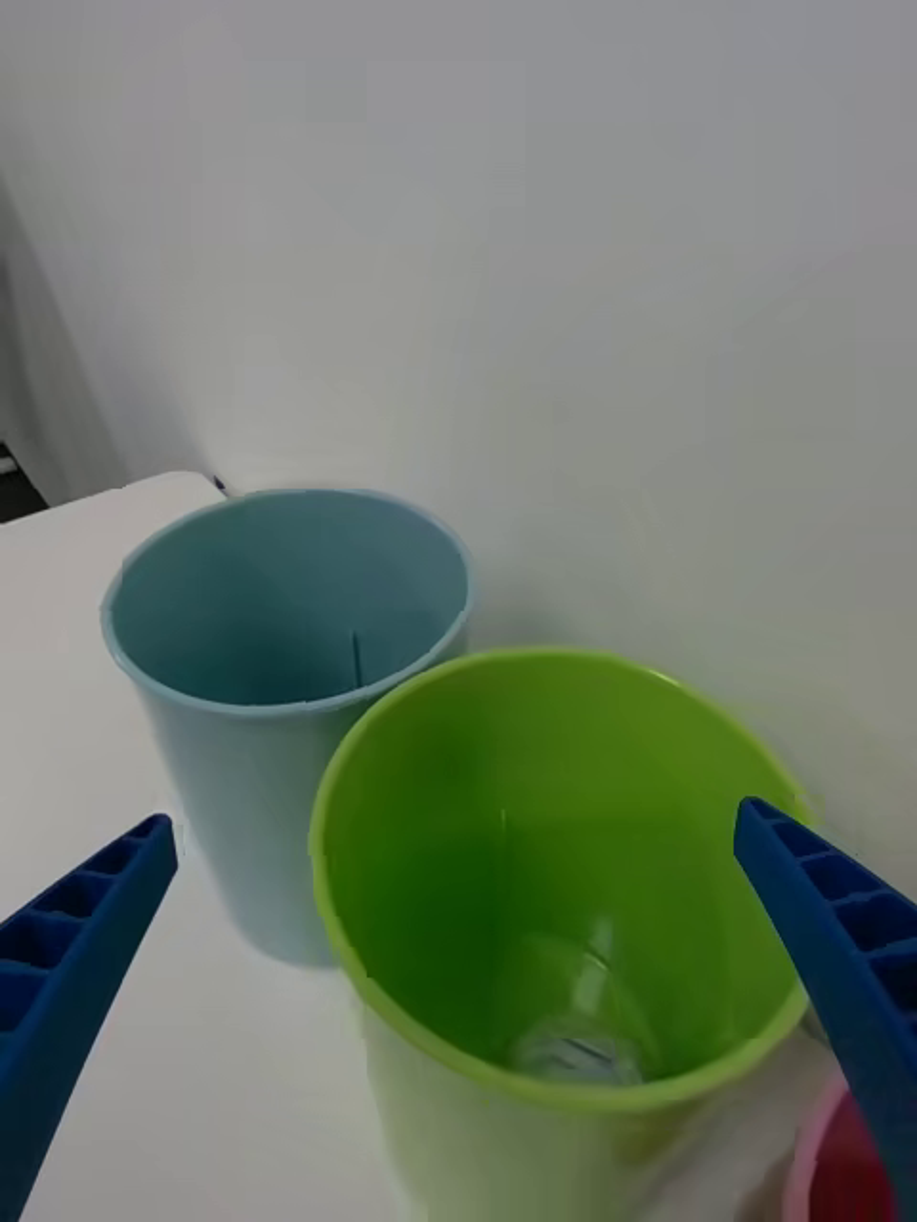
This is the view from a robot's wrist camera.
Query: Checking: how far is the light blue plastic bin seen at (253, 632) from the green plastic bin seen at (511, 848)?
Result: About 0.200m.
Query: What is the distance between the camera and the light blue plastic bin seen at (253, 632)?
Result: It's 0.455m away.
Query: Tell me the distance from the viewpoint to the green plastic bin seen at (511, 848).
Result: About 0.378m.
